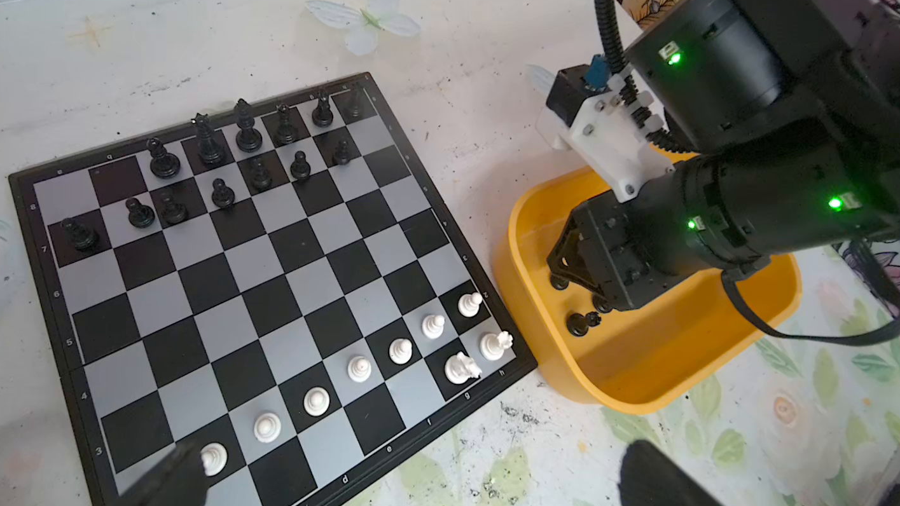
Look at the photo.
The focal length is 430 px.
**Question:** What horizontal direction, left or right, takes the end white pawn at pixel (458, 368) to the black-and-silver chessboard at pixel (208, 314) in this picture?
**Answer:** left

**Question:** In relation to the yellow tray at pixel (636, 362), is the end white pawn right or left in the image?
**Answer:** left

